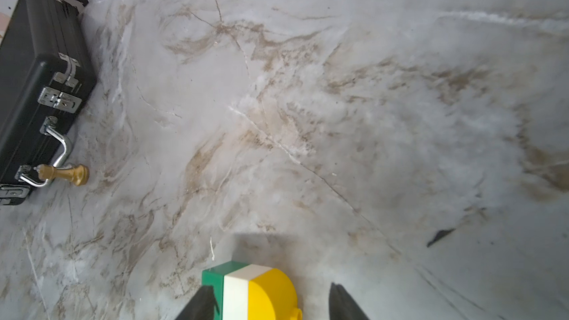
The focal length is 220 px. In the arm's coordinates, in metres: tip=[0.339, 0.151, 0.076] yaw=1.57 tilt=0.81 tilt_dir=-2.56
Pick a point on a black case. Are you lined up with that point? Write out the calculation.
Black case: at (41, 56)
Spot straight below the gripper: (321, 267)
Offset right in the picture ≈ -0.333 m
Offset up in the picture ≈ 0.213 m
Picture right, in the arm's axes = (cos(yaw), sin(yaw)) = (cos(1.57), sin(1.57)) = (0.001, 1.000)
Picture up, in the arm's axes = (-sin(yaw), cos(yaw)) = (-1.000, 0.001)
Move = offset right × picture right + offset up × picture up = -0.333 × (0.001, 1.000) + 0.213 × (-1.000, 0.001) = (-0.213, -0.333) m
Target = tip + move = (0.339, 0.151) + (-0.213, -0.333) = (0.126, -0.182) m
Distance to move = √((-0.213)² + (-0.333)²) = 0.395 m
Lined up (within 0.02 m)? 0.395 ≥ 0.02, so no
